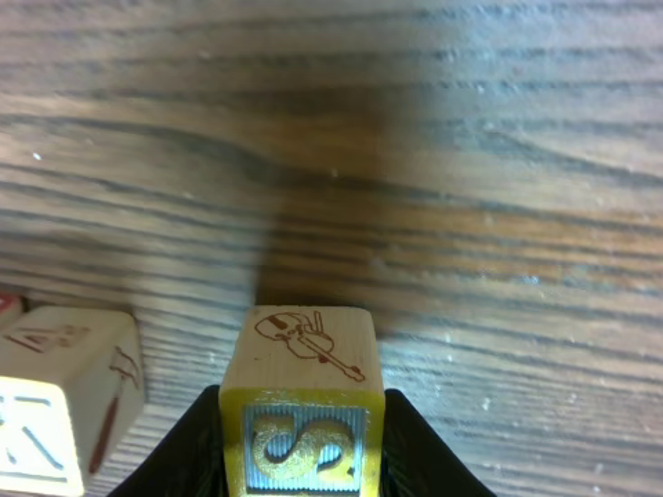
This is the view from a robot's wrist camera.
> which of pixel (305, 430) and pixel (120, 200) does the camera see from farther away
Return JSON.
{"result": "pixel (120, 200)"}
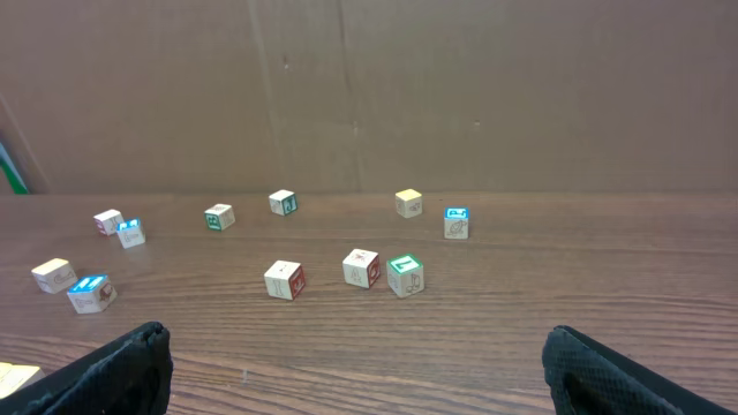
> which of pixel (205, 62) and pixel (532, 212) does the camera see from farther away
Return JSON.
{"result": "pixel (205, 62)"}
